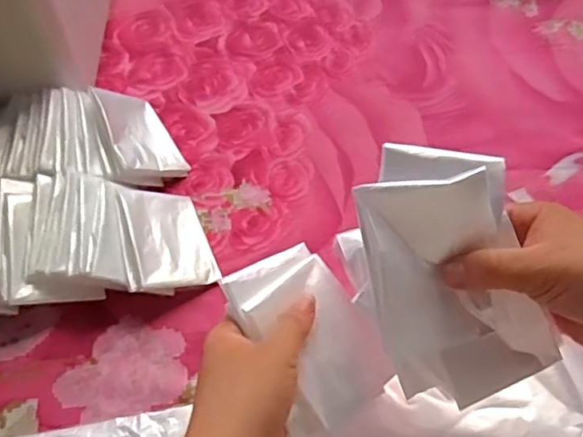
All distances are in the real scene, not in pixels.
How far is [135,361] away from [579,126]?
436 millimetres

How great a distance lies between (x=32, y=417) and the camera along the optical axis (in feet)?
1.274

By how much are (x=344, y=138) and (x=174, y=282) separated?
0.204 meters

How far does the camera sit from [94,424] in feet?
1.245

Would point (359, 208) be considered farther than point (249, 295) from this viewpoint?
No

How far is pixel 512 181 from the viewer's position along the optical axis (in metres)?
0.508

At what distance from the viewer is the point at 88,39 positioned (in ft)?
1.800

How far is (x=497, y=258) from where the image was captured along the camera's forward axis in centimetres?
27.9

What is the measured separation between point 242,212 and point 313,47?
0.211 meters

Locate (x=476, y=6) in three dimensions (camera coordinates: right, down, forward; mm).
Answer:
(200, -229, 630)

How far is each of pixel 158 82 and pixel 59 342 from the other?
0.851ft

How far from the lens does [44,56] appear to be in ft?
1.561

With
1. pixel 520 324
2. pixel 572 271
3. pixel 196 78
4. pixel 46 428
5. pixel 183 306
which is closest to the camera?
pixel 572 271

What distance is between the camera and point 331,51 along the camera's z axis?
591 millimetres

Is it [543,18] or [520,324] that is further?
[543,18]

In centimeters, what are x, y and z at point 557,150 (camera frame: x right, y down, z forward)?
(23.9, -6.2, 52.3)

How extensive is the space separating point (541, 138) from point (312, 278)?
303 mm

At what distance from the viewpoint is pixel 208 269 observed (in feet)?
1.455

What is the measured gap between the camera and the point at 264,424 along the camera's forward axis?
0.276 meters

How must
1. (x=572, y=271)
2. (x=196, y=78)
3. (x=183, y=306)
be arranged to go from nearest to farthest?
(x=572, y=271) → (x=183, y=306) → (x=196, y=78)

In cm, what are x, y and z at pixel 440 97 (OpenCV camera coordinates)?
(14.2, -11.6, 55.8)

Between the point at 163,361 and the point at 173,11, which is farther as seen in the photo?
the point at 173,11

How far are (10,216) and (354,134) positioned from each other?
0.287m
